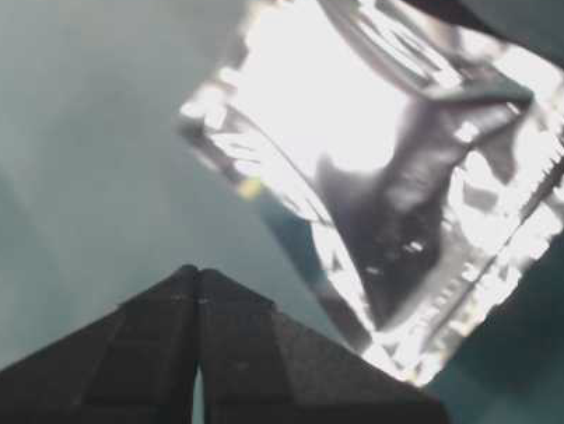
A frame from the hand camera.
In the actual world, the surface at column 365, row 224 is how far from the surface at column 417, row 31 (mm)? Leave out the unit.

70

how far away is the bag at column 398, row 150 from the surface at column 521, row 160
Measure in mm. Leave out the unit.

48

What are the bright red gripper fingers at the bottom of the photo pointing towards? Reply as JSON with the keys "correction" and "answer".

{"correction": "The gripper fingers are black, not bright red.", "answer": "They point up into the scene, towards the surface and the object on it."}

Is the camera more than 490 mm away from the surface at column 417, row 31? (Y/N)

N

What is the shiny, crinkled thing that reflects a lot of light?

A silvery foil packet

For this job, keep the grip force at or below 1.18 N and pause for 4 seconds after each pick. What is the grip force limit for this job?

1.18 N

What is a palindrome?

A palindrome is a word or phrase that reads the same forwards and backwards, such as "level".

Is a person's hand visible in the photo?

No, none is visible.

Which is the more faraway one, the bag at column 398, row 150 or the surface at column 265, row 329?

bag at column 398, row 150

